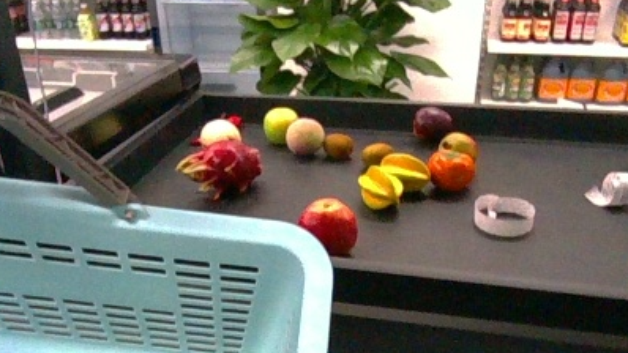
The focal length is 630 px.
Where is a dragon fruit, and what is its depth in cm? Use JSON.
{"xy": [224, 167], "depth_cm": 113.5}
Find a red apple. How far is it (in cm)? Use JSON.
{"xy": [330, 219], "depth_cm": 95.5}
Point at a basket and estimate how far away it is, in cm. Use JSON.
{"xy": [158, 334], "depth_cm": 48.2}
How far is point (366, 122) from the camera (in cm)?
145.3
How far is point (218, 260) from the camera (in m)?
0.390
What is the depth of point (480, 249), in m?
0.995
